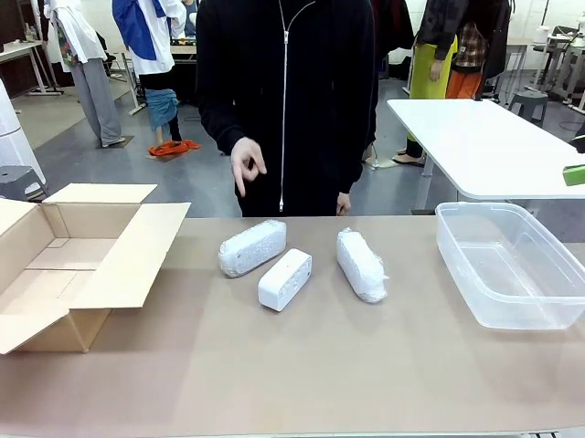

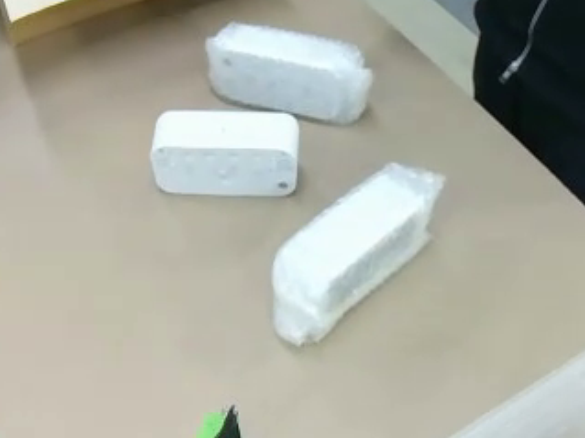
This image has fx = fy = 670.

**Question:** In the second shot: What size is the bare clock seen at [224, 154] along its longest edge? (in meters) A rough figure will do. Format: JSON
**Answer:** {"estimate_m": 0.13}

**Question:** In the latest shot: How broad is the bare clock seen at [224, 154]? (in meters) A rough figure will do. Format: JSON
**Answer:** {"estimate_m": 0.08}

